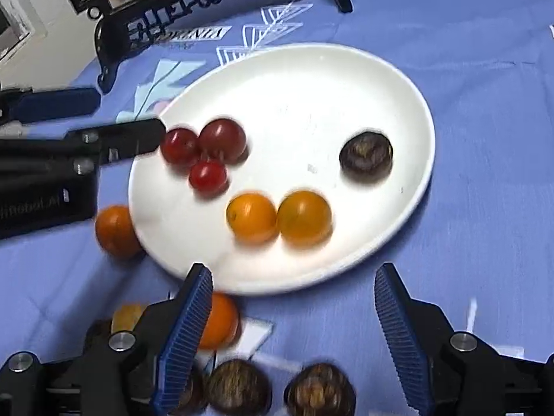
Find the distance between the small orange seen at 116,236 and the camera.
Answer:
around 26.5 cm
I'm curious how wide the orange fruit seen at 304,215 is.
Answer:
around 3.6 cm
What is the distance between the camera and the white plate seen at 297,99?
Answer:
around 35.0 cm
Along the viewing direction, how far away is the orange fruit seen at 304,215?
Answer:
around 23.1 cm
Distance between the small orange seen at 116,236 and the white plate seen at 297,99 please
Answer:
around 20.8 cm
